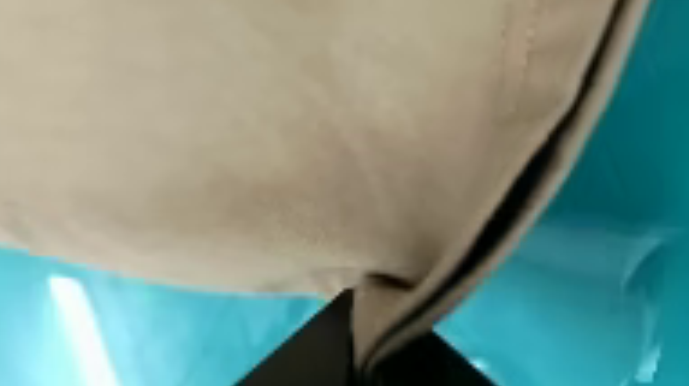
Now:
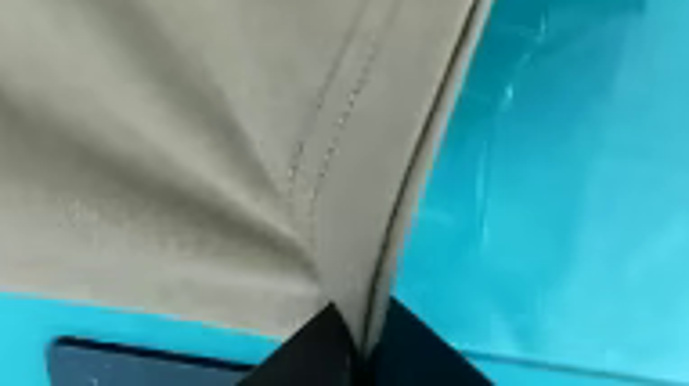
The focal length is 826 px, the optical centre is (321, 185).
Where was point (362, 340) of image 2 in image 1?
on the gripper
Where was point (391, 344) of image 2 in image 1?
on the gripper
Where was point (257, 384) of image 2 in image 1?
on the gripper
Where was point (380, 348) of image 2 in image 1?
on the gripper
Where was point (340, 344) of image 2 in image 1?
on the gripper
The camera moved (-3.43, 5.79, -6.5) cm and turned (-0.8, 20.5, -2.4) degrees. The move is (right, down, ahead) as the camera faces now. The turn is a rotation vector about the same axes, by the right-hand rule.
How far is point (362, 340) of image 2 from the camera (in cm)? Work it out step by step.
Same point in image 1: it moves with the camera, so can't triangulate
Depth: about 14.2 cm
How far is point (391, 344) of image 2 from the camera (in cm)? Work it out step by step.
Same point in image 1: it moves with the camera, so can't triangulate
Depth: about 13.5 cm
